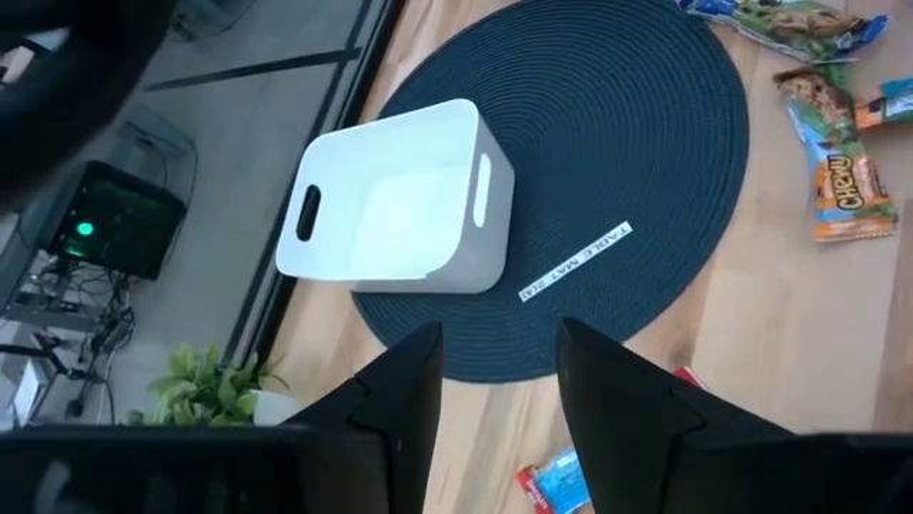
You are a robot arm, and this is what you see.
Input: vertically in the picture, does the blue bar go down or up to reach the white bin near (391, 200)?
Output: up
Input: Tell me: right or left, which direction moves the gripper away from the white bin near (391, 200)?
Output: right
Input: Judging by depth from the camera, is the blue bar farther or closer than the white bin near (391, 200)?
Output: closer
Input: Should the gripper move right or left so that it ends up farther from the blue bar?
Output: left
